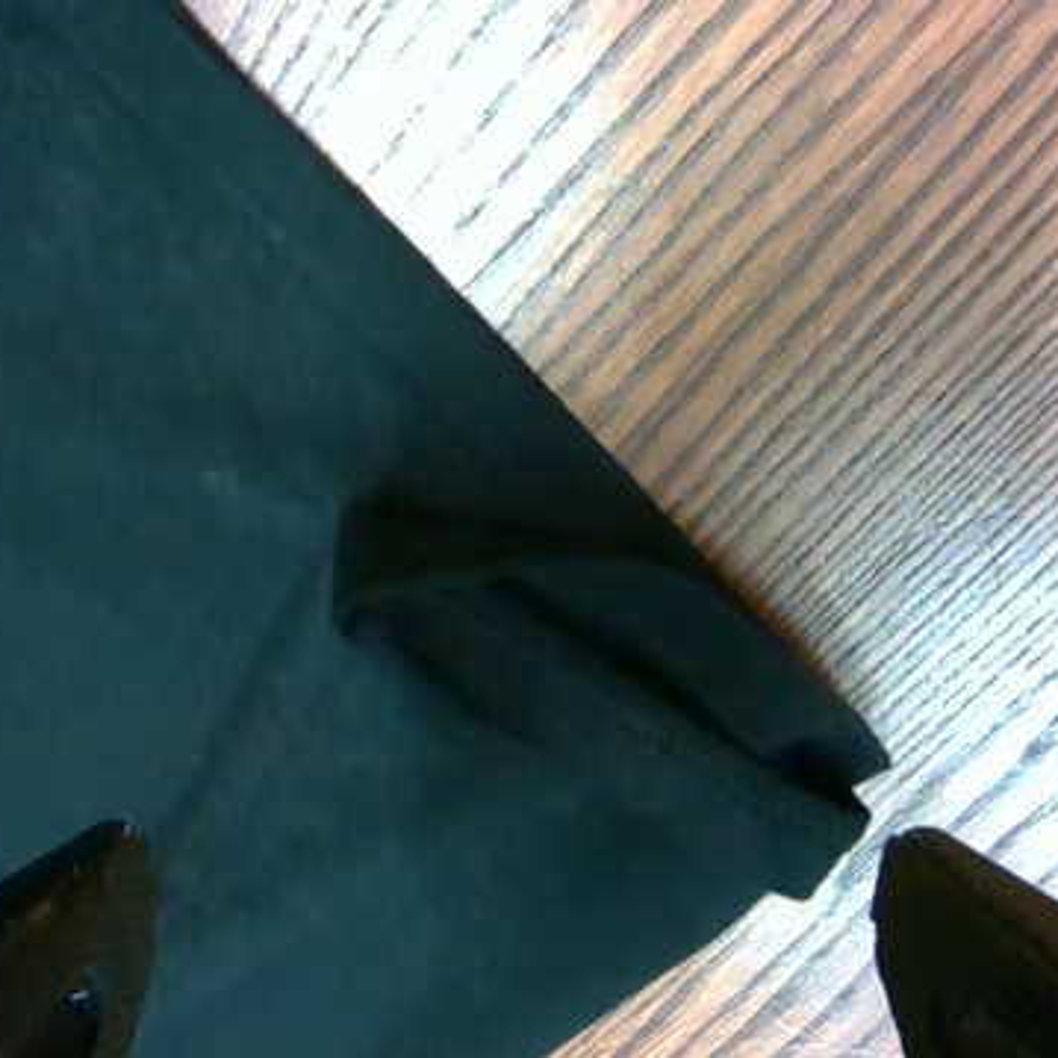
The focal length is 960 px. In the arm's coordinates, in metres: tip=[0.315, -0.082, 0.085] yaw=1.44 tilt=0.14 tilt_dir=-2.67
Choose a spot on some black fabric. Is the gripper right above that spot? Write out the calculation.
Black fabric: at (104, 520)
Spot straight below the gripper: (555, 568)
Error right in the picture ≈ -0.091 m
Error up in the picture ≈ 0.004 m
Picture right, in the arm's axes = (cos(yaw), sin(yaw)) = (cos(1.44), sin(1.44)) = (0.130, 0.991)
Picture up, in the arm's axes = (-sin(yaw), cos(yaw)) = (-0.991, 0.130)
Move = error right · picture right + error up · picture up = -0.091 · (0.130, 0.991) + 0.004 · (-0.991, 0.130) = (-0.016, -0.090) m
Goal = tip + move = (0.315, -0.082) + (-0.016, -0.090) = (0.299, -0.172) m
Length of the move = √((-0.016)² + (-0.090)²) = 0.091 m
Lined up (within 0.02 m)? 0.091 ≥ 0.02, so no
